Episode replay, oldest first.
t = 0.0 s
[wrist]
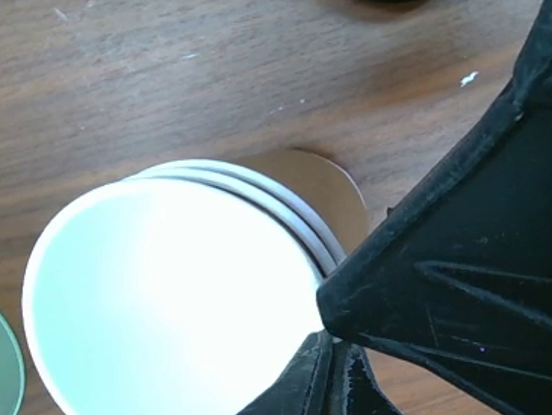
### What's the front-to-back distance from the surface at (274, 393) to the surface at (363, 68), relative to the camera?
Close to 15.6 cm.

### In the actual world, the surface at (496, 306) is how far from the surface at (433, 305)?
~1.4 cm

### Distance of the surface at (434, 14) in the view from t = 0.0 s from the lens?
Approximately 25.0 cm.

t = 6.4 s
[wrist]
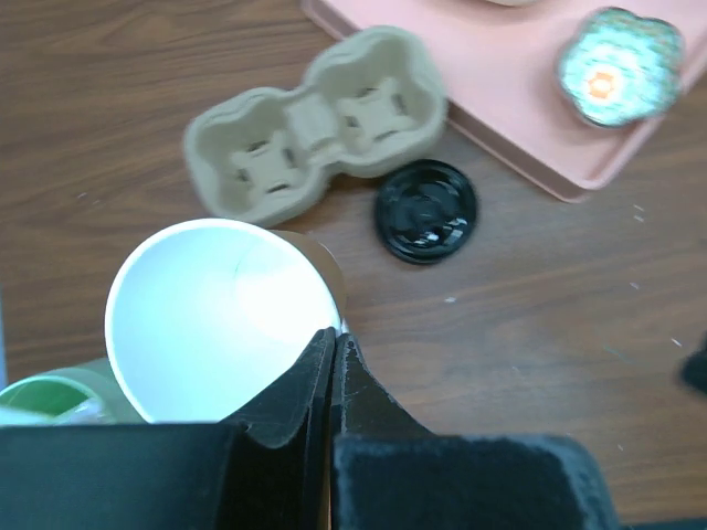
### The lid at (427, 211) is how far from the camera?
About 38.7 cm.

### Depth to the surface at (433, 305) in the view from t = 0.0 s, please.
10.9 cm.

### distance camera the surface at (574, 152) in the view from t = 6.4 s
That's 39.6 cm.

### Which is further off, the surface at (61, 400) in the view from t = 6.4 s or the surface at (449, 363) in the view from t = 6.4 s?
That's the surface at (449, 363) in the view from t = 6.4 s.

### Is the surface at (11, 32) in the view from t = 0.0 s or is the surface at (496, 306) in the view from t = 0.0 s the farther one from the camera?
The farther one is the surface at (11, 32) in the view from t = 0.0 s.

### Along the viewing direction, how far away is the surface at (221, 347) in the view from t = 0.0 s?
Approximately 15.7 cm.

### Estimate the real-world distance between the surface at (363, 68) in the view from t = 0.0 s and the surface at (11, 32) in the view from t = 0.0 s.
The distance is about 14.8 cm.

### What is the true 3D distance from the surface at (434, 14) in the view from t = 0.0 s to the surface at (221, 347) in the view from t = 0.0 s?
17.2 cm

